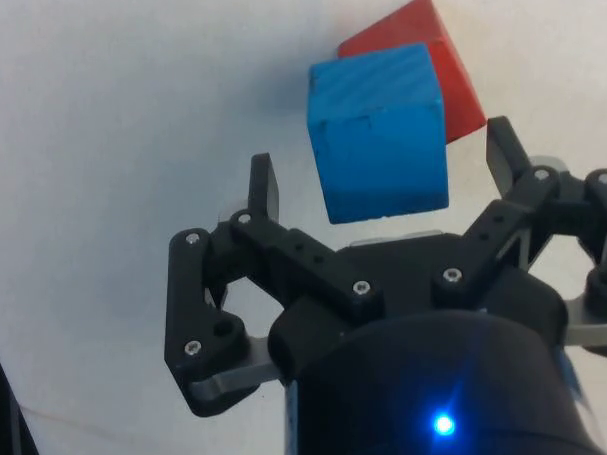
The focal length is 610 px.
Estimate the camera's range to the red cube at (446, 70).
25.9 cm.

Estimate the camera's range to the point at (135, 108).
33.1 cm.

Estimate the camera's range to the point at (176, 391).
49.3 cm.

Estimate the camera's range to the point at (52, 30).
30.5 cm.

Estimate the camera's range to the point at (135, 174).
35.8 cm.

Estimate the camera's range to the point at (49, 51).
31.2 cm.

